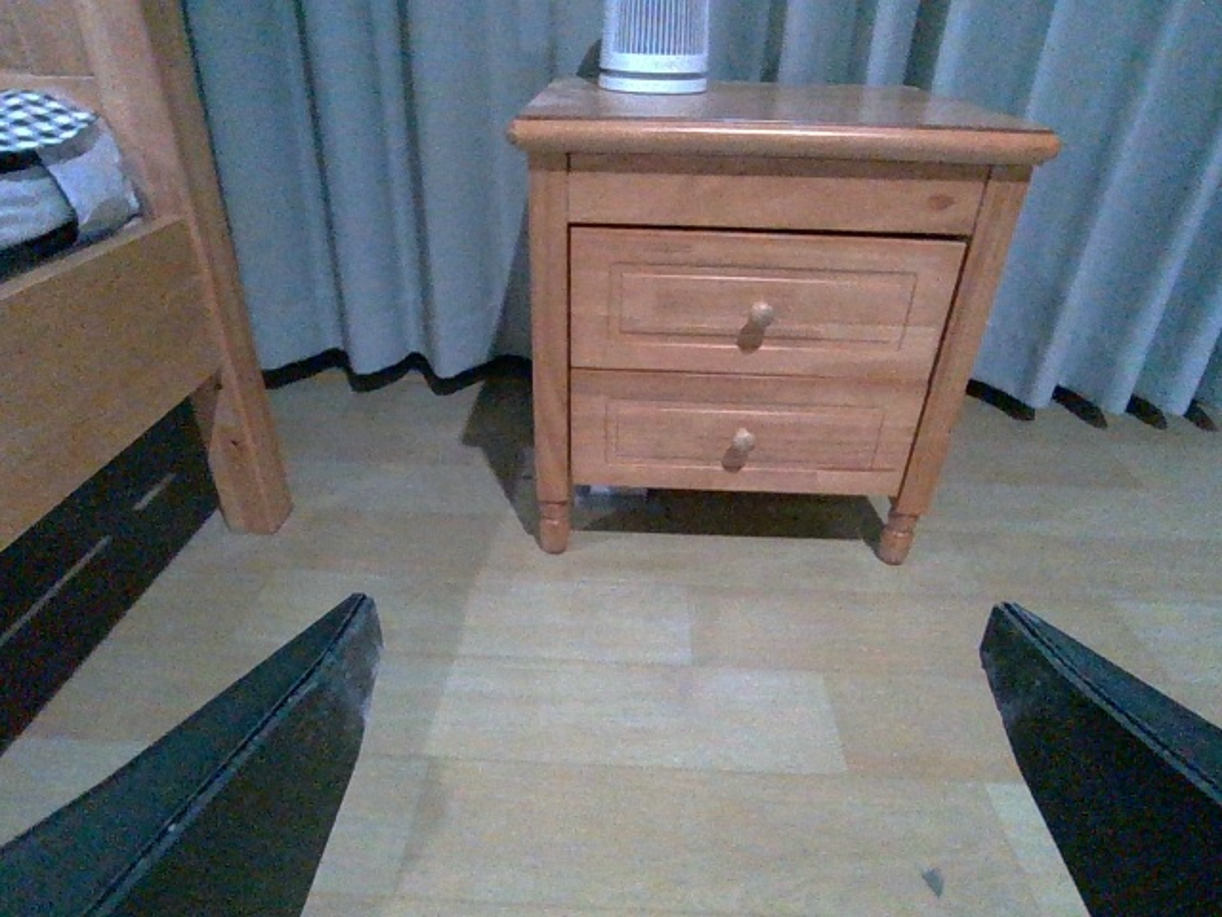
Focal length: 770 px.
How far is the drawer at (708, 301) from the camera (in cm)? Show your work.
True size ≈ 35.7 cm
Edge pixels: (571, 296), (946, 311)
Size in pixels = √((946 - 571)² + (311 - 296)²) = 375 px
Distance from the camera = focal length · true size / size in pixels = 770 · 35.7 / 375 = 73.3 cm
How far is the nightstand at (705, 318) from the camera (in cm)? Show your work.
True size ≈ 43.0 cm
Edge pixels: (533, 313), (983, 328)
Size in pixels = √((983 - 533)² + (328 - 313)²) = 450 px
Distance from the camera = focal length · true size / size in pixels = 770 · 43.0 / 450 = 73.6 cm
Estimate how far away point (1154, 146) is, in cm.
101.4
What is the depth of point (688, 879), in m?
0.57
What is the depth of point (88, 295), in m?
0.59
